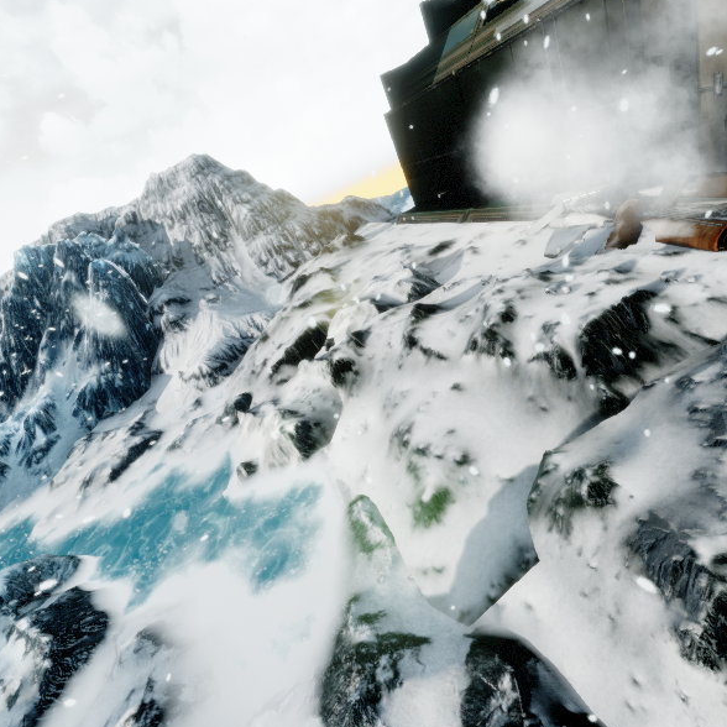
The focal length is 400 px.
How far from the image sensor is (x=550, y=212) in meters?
6.74

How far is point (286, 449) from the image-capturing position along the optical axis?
5.69 meters

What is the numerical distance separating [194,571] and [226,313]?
8.28 metres

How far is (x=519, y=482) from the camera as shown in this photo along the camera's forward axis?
360 cm

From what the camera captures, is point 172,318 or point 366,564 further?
point 172,318

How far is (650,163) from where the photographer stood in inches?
242

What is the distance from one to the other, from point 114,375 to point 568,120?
40.3 ft

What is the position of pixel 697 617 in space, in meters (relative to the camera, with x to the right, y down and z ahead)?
(1.74, 1.33, 2.14)

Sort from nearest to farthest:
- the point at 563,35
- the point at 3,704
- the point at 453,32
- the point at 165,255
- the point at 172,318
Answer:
the point at 3,704
the point at 563,35
the point at 453,32
the point at 172,318
the point at 165,255

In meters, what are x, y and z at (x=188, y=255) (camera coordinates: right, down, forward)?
(-6.33, -3.90, 14.02)

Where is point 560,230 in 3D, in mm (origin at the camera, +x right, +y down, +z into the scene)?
(3144, -2131, 6402)

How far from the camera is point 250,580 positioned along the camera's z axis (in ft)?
15.2

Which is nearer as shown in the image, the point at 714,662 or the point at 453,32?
the point at 714,662

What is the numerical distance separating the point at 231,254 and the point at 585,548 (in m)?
13.6

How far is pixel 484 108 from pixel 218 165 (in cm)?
1073

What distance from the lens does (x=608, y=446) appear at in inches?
128

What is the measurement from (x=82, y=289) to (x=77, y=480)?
25.1 feet

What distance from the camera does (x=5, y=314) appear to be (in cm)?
1260

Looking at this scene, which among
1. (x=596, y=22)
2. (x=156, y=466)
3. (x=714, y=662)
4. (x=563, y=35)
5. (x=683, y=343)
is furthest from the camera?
(x=156, y=466)

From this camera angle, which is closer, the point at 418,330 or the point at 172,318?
the point at 418,330

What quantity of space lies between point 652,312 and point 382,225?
1050 cm

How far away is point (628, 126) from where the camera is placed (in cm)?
588

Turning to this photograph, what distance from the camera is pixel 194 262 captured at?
1383cm
